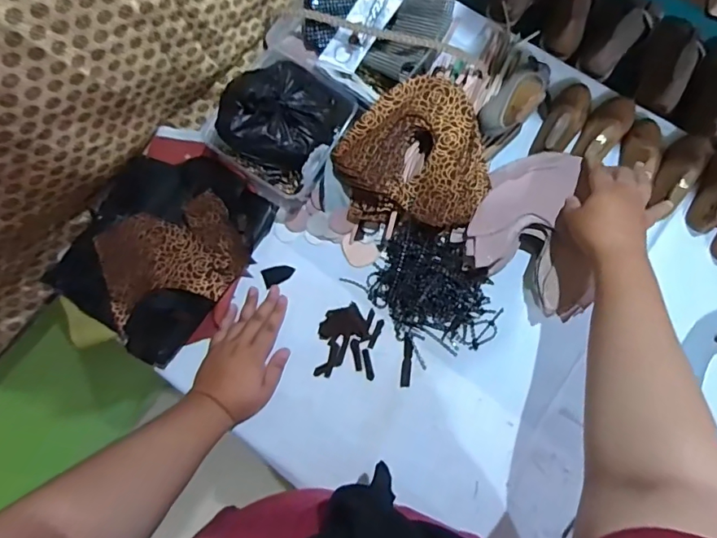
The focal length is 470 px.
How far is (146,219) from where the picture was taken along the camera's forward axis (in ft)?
2.14

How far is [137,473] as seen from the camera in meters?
0.46

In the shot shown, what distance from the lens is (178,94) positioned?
65.7cm

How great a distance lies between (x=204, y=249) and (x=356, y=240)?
199 mm

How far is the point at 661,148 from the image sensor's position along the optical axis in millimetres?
616

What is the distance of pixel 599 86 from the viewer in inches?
25.57

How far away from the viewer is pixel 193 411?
531 millimetres

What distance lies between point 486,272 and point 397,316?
13.1 centimetres

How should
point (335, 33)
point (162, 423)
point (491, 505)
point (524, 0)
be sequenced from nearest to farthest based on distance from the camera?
point (162, 423) < point (491, 505) < point (335, 33) < point (524, 0)

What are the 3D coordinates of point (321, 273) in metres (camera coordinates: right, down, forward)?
(-0.049, 0.004, 0.640)

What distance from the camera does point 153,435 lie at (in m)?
0.49

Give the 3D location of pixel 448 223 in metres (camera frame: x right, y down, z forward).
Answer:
(0.115, -0.058, 0.577)

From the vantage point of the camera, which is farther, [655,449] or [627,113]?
[627,113]

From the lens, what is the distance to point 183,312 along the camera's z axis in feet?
2.01

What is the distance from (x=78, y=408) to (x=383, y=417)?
0.90 m

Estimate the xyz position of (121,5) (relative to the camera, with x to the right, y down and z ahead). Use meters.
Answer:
(-0.245, -0.275, 0.488)

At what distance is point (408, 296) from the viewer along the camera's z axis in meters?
0.60

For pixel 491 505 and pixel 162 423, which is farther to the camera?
pixel 491 505

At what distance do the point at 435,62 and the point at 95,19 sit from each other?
0.43 m

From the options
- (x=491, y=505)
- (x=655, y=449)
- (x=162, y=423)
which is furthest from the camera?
(x=491, y=505)

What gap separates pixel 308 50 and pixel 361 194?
0.790 ft

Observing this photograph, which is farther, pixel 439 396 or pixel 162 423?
pixel 439 396

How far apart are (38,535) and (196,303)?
28.4cm
